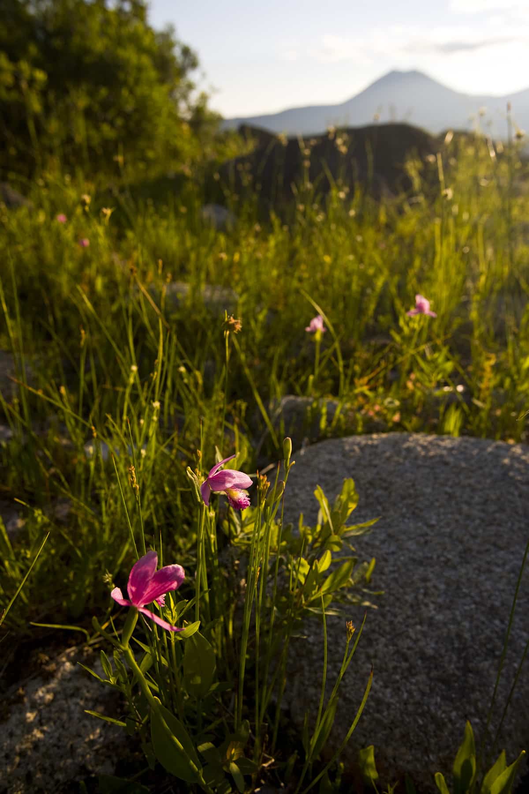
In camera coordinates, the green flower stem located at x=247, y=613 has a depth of 0.354 m.
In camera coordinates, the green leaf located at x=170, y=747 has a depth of 0.336 m.
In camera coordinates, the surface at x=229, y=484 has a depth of 0.331 m.
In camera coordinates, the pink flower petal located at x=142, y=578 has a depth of 0.295 m.
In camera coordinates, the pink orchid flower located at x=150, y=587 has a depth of 0.298 m.
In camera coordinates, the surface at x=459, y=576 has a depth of 0.491 m.
